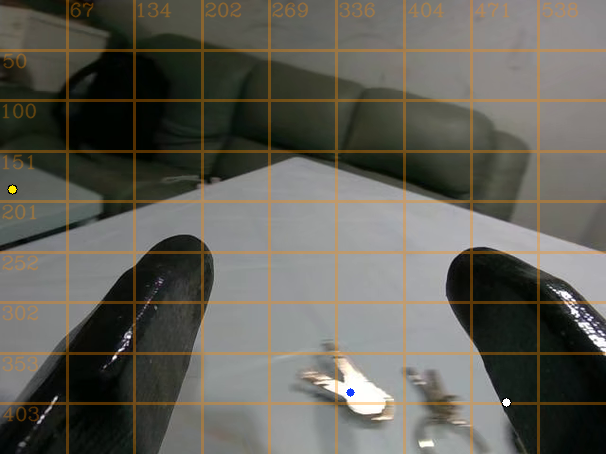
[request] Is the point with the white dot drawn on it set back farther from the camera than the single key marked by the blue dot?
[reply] No.
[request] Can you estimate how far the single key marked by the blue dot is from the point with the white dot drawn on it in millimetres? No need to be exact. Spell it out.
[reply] One hundred seventy millimetres.
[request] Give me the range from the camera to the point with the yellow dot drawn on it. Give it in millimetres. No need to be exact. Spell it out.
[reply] Nine hundred forty-two millimetres.
